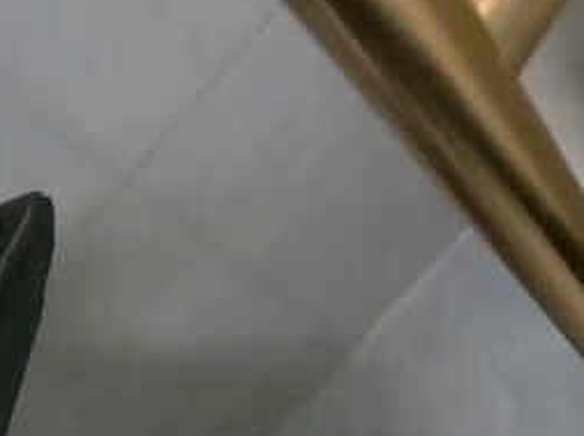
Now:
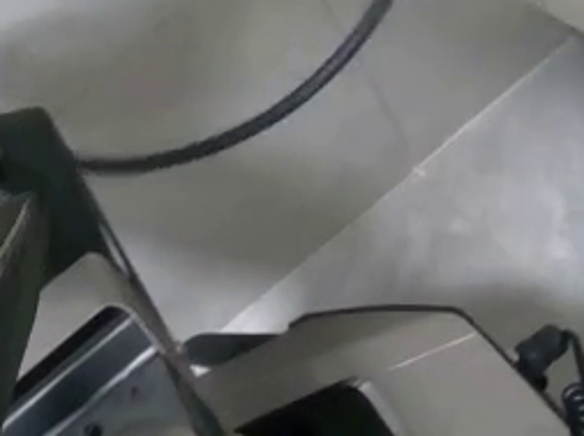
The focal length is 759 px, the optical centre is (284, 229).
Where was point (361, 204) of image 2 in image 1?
[296, 392]
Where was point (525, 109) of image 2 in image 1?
[462, 279]
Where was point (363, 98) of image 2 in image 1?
[273, 299]
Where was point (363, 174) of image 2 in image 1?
[292, 365]
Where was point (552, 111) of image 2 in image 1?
[492, 282]
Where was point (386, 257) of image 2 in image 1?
out of view
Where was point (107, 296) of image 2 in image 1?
out of view
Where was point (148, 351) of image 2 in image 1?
out of view
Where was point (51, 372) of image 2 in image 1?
out of view
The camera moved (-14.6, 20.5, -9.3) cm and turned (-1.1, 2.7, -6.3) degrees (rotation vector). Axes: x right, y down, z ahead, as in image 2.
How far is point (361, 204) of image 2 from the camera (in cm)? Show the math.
Same point in image 1: (296, 392)
Lens distortion: small
With the camera's turn undone = (296, 392) rotated by (1.1, -2.7, 6.3) degrees = (243, 375)
Parallax in y = 375 - 204 = 171 px
Pixels from centre = 375 - 229 = 146 px
Depth = (focal length * move down - pixels from centre * move ahead) / parallax = (759 * 20.5 - 146 * (-9.3)) / 171 = (15559.5 - (-1357.8)) / 171 = 16917.3 / 171 = 98.9 cm
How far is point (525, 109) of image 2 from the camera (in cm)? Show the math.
Same point in image 1: (462, 279)
Lens distortion: small
With the camera's turn undone = (462, 279) rotated by (1.1, -2.7, 6.3) degrees = (419, 281)
Parallax in y = 281 - 109 = 172 px
Pixels from centre = 281 - 229 = 52 px
Depth = (focal length * move down - pixels from centre * move ahead) / parallax = (759 * 20.5 - 52 * (-9.3)) / 172 = (15559.5 - (-483.6)) / 172 = 16043.1 / 172 = 93.3 cm
